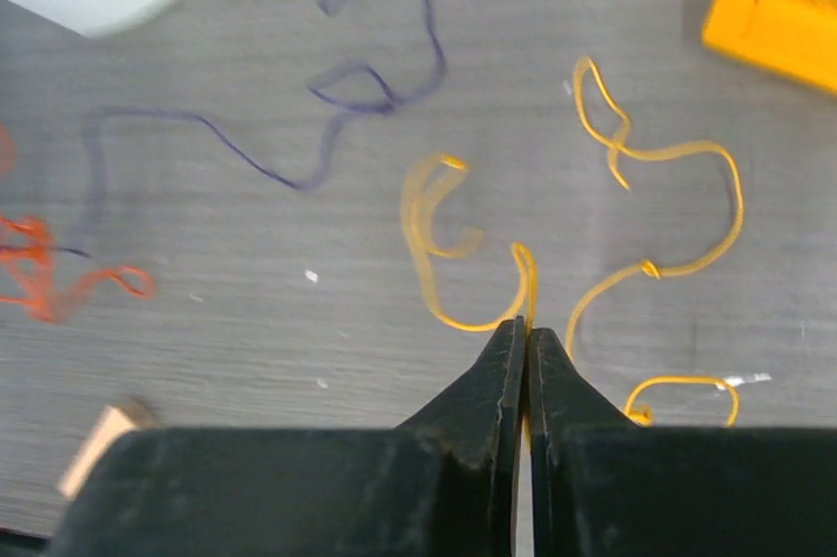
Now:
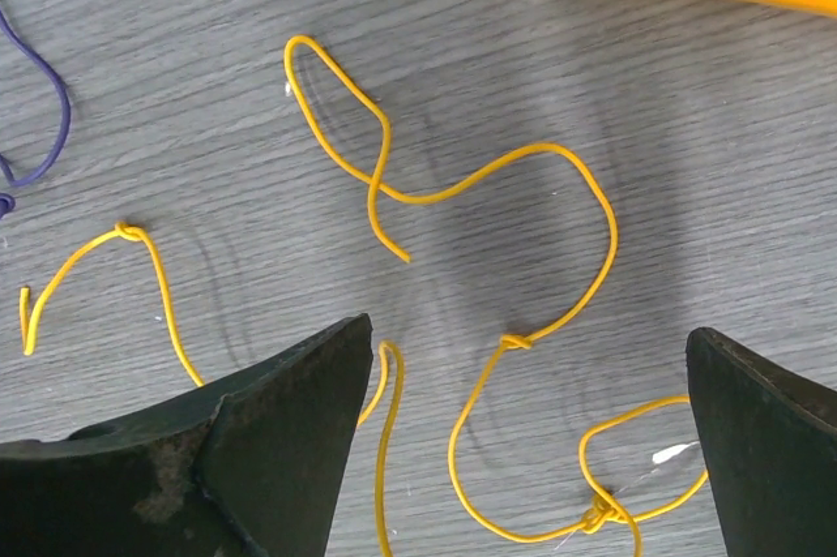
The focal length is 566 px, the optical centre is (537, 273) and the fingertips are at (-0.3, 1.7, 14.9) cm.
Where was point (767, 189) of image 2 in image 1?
[835, 219]
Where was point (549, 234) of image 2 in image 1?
[694, 212]
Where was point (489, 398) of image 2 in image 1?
[610, 309]
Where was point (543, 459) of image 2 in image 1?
[626, 364]
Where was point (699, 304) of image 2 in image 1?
[776, 282]
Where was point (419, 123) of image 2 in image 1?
[640, 129]
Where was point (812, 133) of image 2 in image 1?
out of view
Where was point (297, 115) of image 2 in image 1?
[569, 107]
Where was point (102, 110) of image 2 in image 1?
[457, 76]
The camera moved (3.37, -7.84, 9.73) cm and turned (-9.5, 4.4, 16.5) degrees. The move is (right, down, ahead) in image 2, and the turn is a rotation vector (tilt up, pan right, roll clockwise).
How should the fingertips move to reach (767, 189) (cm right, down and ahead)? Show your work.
Match in image 1: (835, 219)
Lens distortion: small
Corrected for the turn = (835, 219) rotated by (9.5, -4.4, -16.5) degrees = (752, 49)
Shift in y = 49 - 189 = -140 px
Pixels from centre = 49 - 273 = -224 px
Depth = (focal length * move down - pixels from centre * move ahead) / shift = (566 * (-7.84) - (-224) * 9.73) / (-140) = (-4437.44 - (-2179.52)) / (-140) = -2257.92 / (-140) = 16.1 cm
Right of the camera = (x - centre x) * depth / focal length = (767 - 537) * 16.1 / 566 = 6.5 cm
Down from the camera = (y - centre y) * depth / focal length = (189 - 273) * 16.1 / 566 = -2.4 cm
Offset = (right, down, depth) - fingertips = (6.5, -2.4, 16.1) - (-0.3, 1.7, 14.9) = (6.8, -4.1, 1.2) cm
Between the fingers? no
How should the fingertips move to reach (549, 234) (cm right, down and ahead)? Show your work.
Match in image 1: (694, 212)
Lens distortion: small
Corrected for the turn = (694, 212) rotated by (9.5, -4.4, -16.5) degrees = (616, 80)
Shift in y = 80 - 234 = -154 px
Pixels from centre = 80 - 273 = -193 px
Depth = (focal length * move down - pixels from centre * move ahead) / shift = (566 * (-7.84) - (-193) * 9.73) / (-154) = (-4437.44 - (-1877.89)) / (-154) = -2559.55 / (-154) = 16.6 cm
Right of the camera = (x - centre x) * depth / focal length = (549 - 537) * 16.6 / 566 = 0.4 cm
Down from the camera = (y - centre y) * depth / focal length = (234 - 273) * 16.6 / 566 = -1.1 cm
Offset = (right, down, depth) - fingertips = (0.4, -1.1, 16.6) - (-0.3, 1.7, 14.9) = (0.7, -2.8, 1.7) cm
Between the fingers? no
